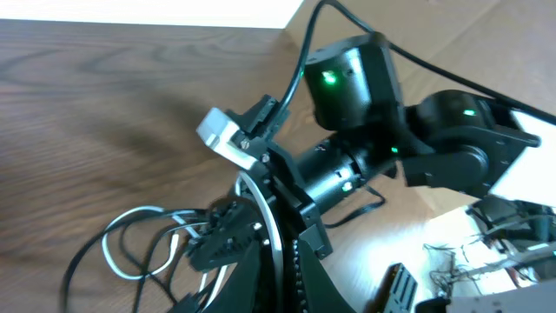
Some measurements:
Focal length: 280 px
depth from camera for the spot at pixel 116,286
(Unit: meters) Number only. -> 0.323
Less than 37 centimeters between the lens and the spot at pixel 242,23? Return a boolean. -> false
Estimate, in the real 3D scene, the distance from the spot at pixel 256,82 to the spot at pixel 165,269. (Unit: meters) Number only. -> 0.496
